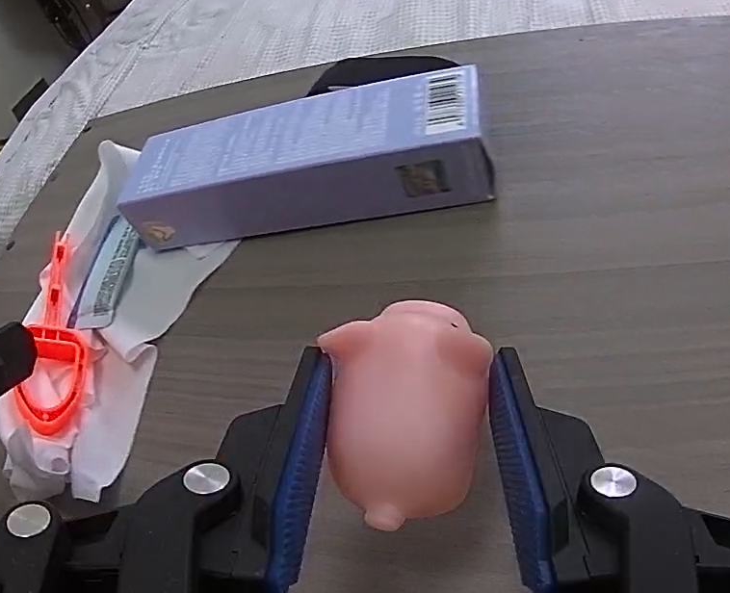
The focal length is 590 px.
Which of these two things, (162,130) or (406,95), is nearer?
(406,95)

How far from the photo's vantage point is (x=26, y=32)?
1457 mm

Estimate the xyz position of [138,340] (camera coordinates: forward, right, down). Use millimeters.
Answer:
(226, -91, 19)

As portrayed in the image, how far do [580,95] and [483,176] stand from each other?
0.069 metres

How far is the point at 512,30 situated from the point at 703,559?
457mm

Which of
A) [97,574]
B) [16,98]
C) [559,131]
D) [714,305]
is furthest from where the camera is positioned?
[16,98]

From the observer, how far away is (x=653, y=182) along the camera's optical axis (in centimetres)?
18.6

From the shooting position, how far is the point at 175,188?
22.2 cm

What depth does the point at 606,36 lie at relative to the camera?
24.3 centimetres

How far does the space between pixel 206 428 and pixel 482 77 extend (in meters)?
0.190

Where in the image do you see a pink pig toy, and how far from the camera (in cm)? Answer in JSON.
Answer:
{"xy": [405, 415], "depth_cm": 10.7}

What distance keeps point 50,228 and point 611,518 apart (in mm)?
330

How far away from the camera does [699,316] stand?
15.3cm

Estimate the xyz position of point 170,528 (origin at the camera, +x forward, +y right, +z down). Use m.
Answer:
(0.070, -0.025, 0.030)

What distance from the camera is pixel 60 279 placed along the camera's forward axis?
23.3 centimetres

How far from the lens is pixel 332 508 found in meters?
0.160

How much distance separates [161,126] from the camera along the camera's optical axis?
1.087 feet

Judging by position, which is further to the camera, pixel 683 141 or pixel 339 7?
pixel 339 7
